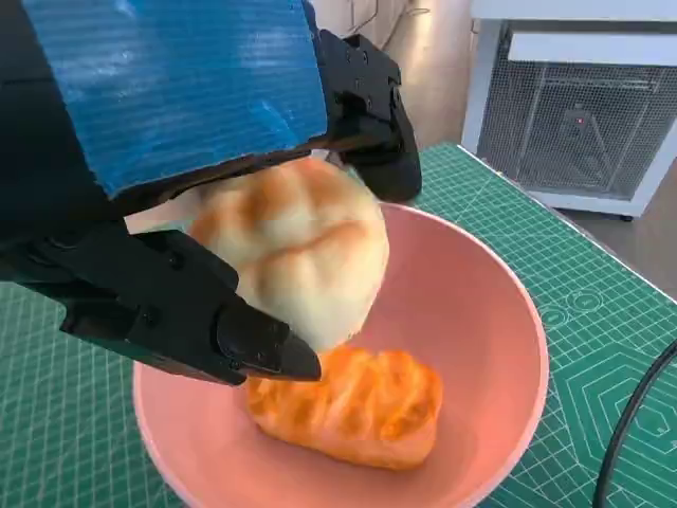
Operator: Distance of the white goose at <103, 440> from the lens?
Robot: I'd need a view that shows the white goose, and this one doesn't.
